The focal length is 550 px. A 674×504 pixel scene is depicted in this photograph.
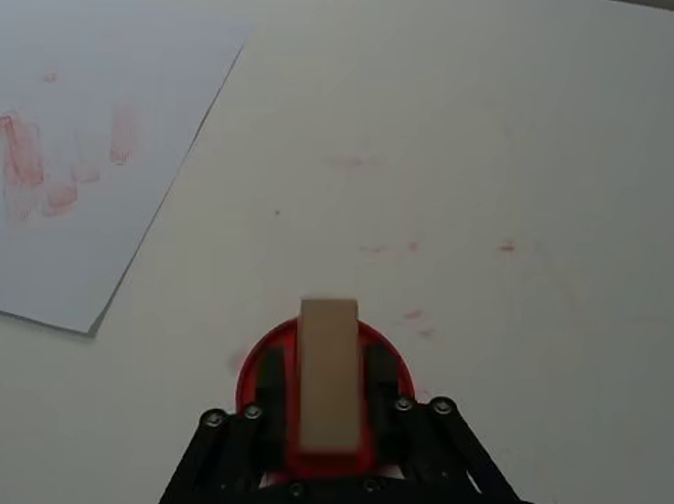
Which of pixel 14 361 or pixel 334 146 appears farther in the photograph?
pixel 334 146

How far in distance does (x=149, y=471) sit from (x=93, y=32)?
0.775ft

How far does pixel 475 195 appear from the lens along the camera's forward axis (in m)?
0.274

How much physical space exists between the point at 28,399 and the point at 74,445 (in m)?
0.027

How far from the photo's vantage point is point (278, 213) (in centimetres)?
25.9

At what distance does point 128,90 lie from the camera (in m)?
0.283

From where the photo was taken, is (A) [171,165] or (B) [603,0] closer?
(A) [171,165]

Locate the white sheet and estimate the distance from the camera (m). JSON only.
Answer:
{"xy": [16, 209], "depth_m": 0.247}

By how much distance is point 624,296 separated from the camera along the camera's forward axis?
0.258m

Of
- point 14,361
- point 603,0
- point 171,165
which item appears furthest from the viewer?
point 603,0

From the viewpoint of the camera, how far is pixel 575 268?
0.261 metres

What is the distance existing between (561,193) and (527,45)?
0.108 meters

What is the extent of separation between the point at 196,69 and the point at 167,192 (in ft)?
0.262

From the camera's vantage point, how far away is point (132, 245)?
0.244 m

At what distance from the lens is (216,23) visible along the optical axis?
311 millimetres

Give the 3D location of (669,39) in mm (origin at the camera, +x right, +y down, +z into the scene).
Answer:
(206, -132, 341)

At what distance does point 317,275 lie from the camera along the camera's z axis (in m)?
0.246

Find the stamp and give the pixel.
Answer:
(327,367)

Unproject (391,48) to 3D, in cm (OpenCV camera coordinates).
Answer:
(3.2, -11.9, 31.6)
